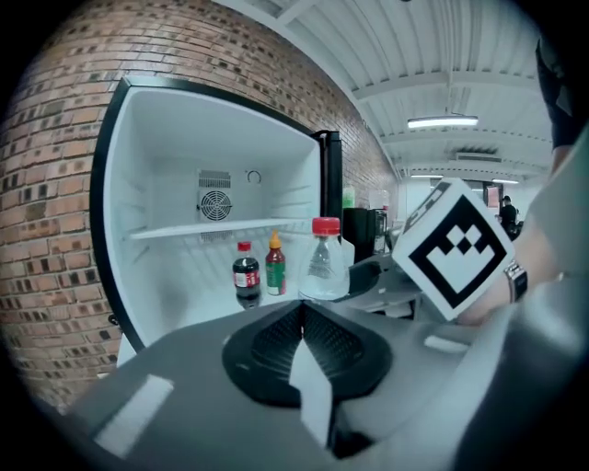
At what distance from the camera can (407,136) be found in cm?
227.6

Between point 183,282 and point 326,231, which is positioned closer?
point 326,231

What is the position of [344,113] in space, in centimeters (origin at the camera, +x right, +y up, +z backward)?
(50.0, 129.8, -118.3)

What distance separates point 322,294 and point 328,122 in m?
1.327

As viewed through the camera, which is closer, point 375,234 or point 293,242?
point 293,242

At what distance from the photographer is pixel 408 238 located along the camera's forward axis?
0.224 ft

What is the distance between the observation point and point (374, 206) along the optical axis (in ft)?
5.109

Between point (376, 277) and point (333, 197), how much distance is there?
0.234m

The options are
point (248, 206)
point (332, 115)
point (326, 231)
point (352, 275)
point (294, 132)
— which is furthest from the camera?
point (332, 115)

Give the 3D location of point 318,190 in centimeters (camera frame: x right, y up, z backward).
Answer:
(5.1, 10.5, -32.9)

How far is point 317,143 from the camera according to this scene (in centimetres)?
30.7

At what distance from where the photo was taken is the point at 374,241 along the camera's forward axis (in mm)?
711

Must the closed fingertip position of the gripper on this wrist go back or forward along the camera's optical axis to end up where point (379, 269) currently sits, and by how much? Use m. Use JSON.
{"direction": "forward", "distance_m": 0.033}

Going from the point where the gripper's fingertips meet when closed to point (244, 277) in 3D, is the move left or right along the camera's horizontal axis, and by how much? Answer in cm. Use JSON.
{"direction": "left", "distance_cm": 12.3}

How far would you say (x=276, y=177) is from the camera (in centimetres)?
41.5

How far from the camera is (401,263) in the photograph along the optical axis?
0.232 ft

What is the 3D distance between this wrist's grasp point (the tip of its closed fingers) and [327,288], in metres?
0.040

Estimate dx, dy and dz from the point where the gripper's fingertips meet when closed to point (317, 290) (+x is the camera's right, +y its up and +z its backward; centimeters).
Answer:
(1.3, -0.7, -3.3)

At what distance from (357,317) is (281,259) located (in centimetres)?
29.7

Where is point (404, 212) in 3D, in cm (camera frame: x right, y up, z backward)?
(413.5, 85.2, -463.1)

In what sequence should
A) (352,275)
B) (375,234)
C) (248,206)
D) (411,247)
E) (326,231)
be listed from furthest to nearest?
1. (375,234)
2. (248,206)
3. (352,275)
4. (326,231)
5. (411,247)

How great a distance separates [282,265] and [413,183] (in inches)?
249.06

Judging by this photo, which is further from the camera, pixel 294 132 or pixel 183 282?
pixel 183 282

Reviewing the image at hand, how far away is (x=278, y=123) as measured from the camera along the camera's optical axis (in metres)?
0.223

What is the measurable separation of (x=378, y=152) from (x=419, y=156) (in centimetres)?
239.5

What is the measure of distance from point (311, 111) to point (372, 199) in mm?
1207

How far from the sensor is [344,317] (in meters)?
0.074
